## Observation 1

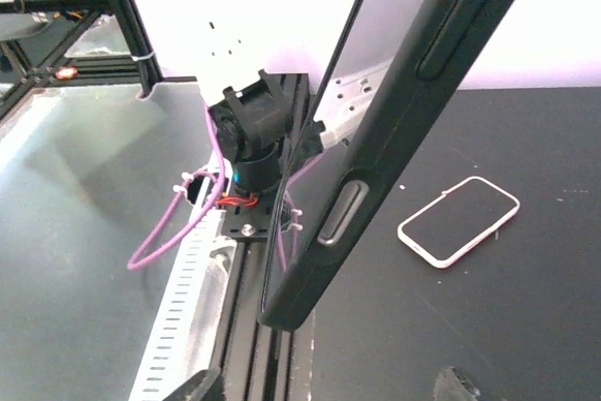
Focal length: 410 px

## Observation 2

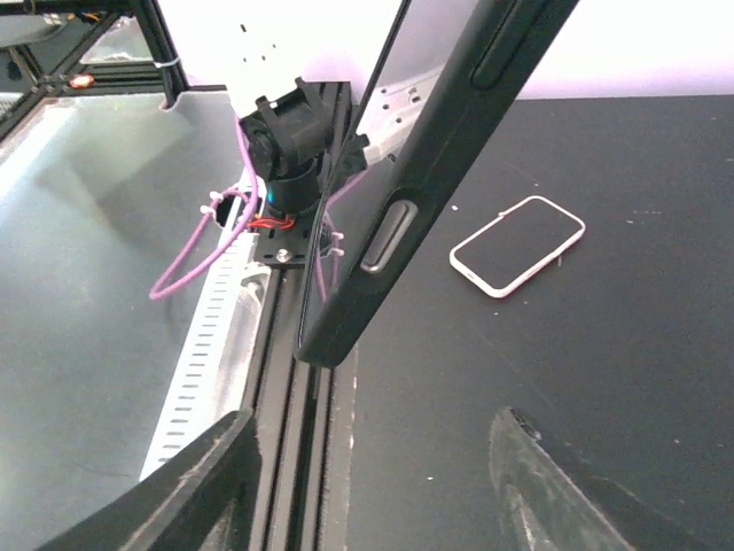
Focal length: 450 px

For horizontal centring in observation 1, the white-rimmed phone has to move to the left.
